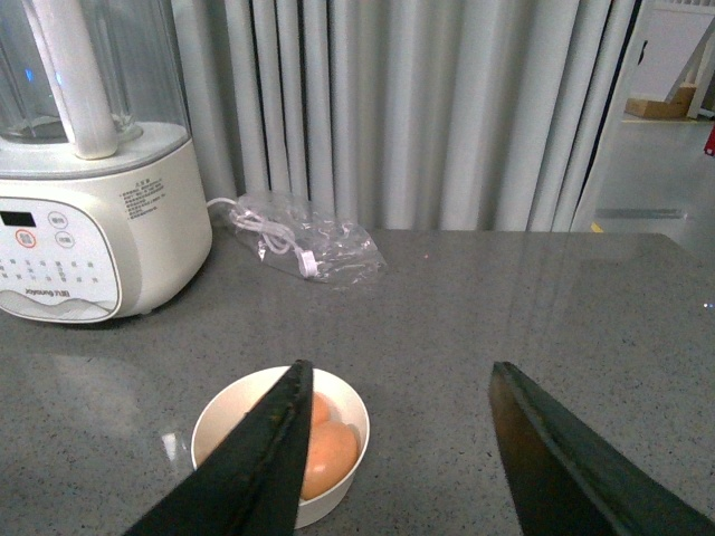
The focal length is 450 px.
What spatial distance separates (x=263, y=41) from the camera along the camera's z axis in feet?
1.764

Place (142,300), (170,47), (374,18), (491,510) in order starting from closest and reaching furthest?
(491,510), (142,300), (170,47), (374,18)

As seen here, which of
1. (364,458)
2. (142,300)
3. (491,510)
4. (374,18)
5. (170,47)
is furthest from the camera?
(374,18)

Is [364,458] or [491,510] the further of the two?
[364,458]

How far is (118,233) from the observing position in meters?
0.405

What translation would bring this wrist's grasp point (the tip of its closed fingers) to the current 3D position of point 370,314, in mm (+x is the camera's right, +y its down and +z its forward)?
(5, 23, 394)

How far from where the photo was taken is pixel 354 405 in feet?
1.066

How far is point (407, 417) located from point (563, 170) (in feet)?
1.500

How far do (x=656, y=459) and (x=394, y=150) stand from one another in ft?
1.559

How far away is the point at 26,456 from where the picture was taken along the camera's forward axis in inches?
13.17

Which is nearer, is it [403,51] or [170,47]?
[170,47]

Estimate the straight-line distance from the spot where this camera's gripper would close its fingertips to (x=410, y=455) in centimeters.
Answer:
26.4

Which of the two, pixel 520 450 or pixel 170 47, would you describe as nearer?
pixel 520 450

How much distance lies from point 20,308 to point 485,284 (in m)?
0.505

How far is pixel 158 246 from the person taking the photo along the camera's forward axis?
1.449 feet

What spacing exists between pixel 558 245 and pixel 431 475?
0.441 metres

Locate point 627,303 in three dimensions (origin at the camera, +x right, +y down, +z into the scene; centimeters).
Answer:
(31.3, 3.5, 51.4)

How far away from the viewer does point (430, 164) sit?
0.667 m

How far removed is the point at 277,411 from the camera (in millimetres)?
81

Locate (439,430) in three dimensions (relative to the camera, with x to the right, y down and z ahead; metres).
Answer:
(0.065, 0.126, 0.356)

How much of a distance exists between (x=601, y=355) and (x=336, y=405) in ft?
0.898

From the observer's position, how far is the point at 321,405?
33.4 centimetres

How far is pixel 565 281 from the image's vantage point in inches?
21.91

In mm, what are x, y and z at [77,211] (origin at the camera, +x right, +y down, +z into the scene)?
(-242, -53, 380)

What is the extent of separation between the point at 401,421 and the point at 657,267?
0.444 metres

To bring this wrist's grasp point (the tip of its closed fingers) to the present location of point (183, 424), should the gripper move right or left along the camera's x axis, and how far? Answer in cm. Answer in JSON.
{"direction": "left", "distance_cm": 15.0}

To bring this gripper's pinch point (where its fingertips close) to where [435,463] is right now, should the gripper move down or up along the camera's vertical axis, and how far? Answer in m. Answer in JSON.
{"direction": "down", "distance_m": 0.119}
